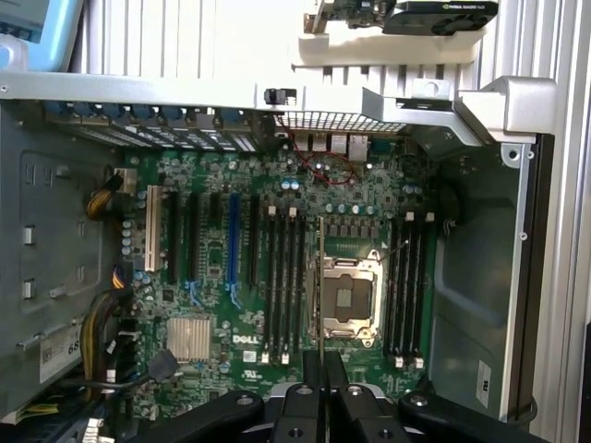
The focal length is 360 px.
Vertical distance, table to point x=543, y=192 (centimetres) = 16.9
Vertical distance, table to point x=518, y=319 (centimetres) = 16.8
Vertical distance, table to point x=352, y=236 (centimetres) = 1.9
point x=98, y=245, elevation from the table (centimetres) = 4.6
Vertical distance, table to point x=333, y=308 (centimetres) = 1.7
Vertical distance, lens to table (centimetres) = 39.0
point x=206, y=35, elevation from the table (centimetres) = 0.0
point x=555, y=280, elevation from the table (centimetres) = 0.0
